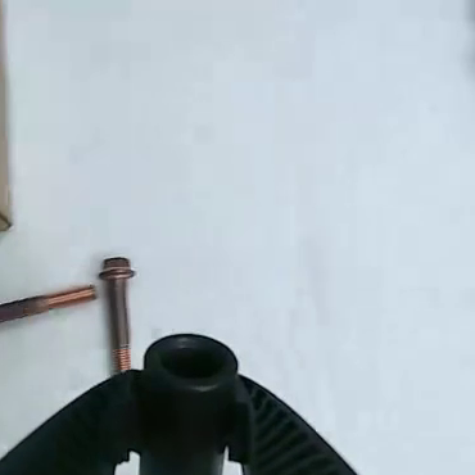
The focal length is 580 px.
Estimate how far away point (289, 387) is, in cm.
29.5
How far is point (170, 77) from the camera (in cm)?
31.8
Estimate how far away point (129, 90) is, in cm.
31.8
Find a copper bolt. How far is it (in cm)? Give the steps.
Location: (117, 270)
Edge pixels: (113, 358), (118, 257)
Size in pixels = √((118 − 113)² + (358 − 257)²) = 101 px
Real size ≈ 5.2 cm
Distance = focal length × real size ÷ size in pixels = 580 × 5.2 ÷ 101 = 29.9 cm
